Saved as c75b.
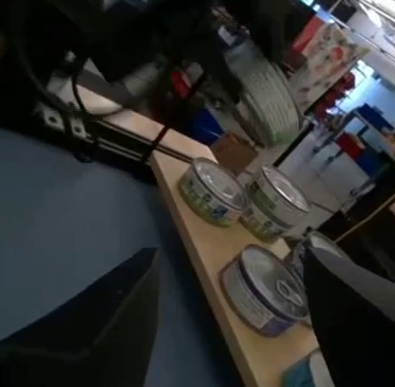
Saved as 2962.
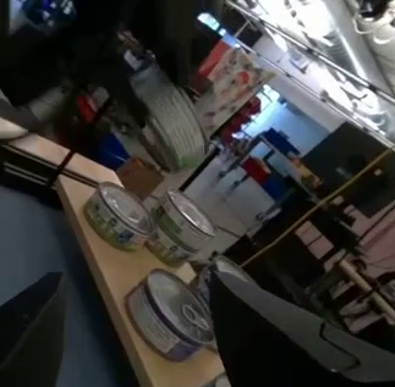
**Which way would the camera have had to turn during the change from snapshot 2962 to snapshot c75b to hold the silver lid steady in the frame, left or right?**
right

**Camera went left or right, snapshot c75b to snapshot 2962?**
right

